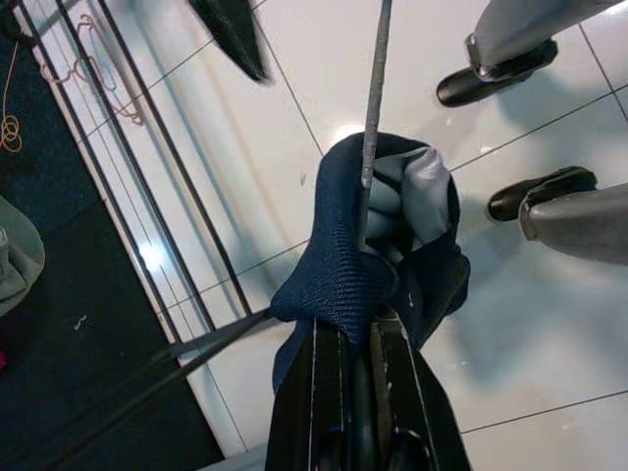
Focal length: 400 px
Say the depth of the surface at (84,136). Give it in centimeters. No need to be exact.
106 centimeters
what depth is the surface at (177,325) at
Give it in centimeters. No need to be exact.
106 centimeters
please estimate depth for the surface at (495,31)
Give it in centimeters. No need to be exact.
46 centimeters
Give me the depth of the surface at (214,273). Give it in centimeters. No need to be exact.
102 centimeters
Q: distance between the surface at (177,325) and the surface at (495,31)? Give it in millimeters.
965 millimeters
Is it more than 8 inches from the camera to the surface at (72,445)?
yes
